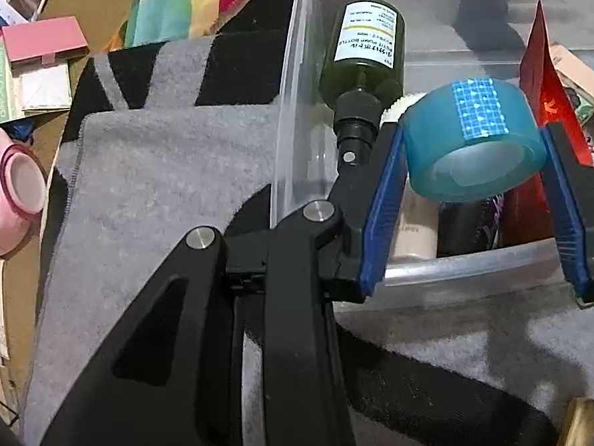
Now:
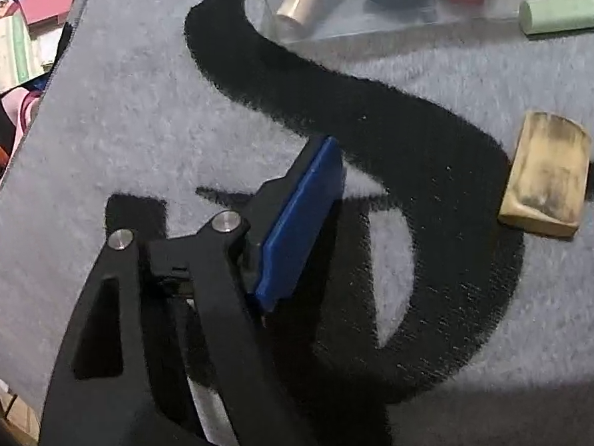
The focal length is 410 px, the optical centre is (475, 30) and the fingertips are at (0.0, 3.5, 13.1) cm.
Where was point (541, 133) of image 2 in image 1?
[587, 416]
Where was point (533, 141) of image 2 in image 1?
[580, 423]
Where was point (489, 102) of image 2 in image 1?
[540, 378]
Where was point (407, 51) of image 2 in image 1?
[466, 332]
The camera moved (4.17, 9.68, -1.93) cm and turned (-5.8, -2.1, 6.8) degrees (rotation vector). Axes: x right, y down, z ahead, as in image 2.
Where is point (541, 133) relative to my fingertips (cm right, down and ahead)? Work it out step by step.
Match in image 1: (587, 416)
Lens distortion: too large to triangulate
Depth by eye ≈ 12.9 cm
Right of the camera = (x - centre x) · depth / focal length = (541 - 475) · 12.9 / 410 = 2.1 cm
Down from the camera = (y - centre y) · depth / focal length = (133 - 30) · 12.9 / 410 = 3.2 cm
From the fingertips = (right, down, depth) - fingertips = (2.1, 3.2, 12.9) - (0.0, 3.5, 13.1) = (2.1, -0.3, -0.2) cm
Between the fingers? maybe
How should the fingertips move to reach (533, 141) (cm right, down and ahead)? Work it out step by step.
Match in image 1: (580, 423)
Lens distortion: too large to triangulate
Depth by eye ≈ 12.6 cm
Right of the camera = (x - centre x) · depth / focal length = (533 - 475) · 12.6 / 410 = 1.8 cm
Down from the camera = (y - centre y) · depth / focal length = (141 - 30) · 12.6 / 410 = 3.4 cm
From the fingertips = (right, down, depth) - fingertips = (1.8, 3.4, 12.6) - (0.0, 3.5, 13.1) = (1.8, -0.1, -0.5) cm
Between the fingers? yes
